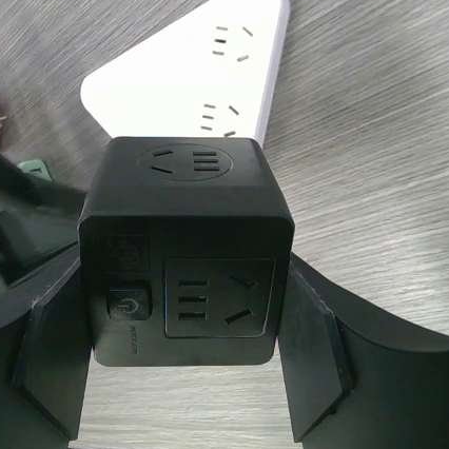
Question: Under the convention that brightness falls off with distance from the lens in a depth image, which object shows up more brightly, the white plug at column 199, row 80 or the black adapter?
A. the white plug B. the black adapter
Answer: B

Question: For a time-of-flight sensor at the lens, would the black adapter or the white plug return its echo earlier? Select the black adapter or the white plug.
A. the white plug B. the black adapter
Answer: B

